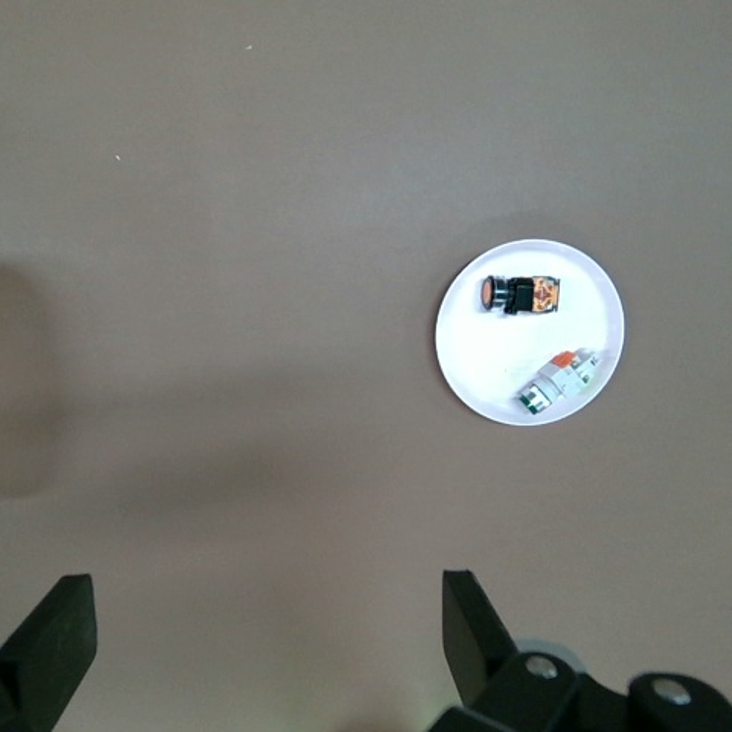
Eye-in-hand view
[request] Does a 10 centimetres opening suffice to grasp the white plate @ (x=491, y=354) across its width? Answer yes or no.
[reply] No
[request] Distance of the white plate @ (x=491, y=354) from the lens in centimeters? Number only.
[reply] 60.0
